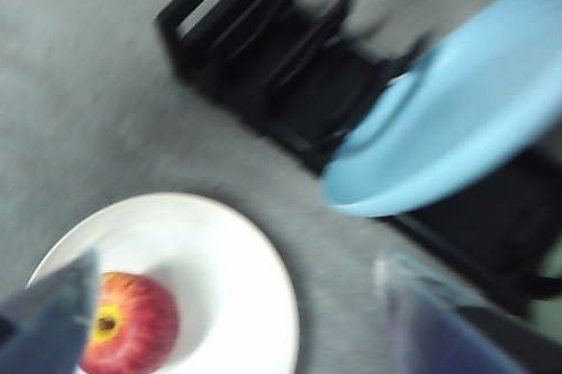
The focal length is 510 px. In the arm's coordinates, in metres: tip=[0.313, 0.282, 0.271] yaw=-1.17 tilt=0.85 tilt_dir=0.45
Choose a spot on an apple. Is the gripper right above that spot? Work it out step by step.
Apple: pixel (132, 326)
Going straight down, the gripper lands at: (260, 367)
Gap right in the picture ≈ -0.077 m
Gap up in the picture ≈ 0.018 m
Picture right, in the arm's axes = (cos(yaw), sin(yaw)) = (cos(-1.17), sin(-1.17)) = (0.390, -0.921)
Picture up, in the arm's axes = (-sin(yaw), cos(yaw)) = (0.921, 0.390)
Move = gap right × picture right + gap up × picture up = -0.077 × (0.390, -0.921) + 0.018 × (0.921, 0.390) = (-0.013, 0.078) m
Goal = tip + move = (0.313, 0.282) + (-0.013, 0.078) = (0.300, 0.360) m
Length of the move = √((-0.013)² + 0.078²) = 0.079 m
Lined up (within 0.02 m)? 0.079 ≥ 0.02, so no
